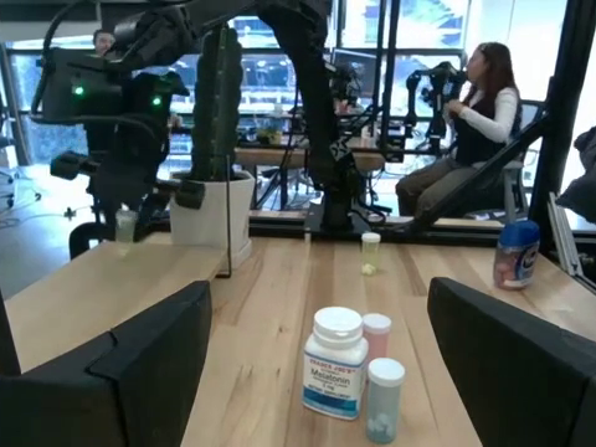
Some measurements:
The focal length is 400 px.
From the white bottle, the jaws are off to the left as seen in the photo.
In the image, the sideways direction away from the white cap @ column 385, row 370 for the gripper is left.
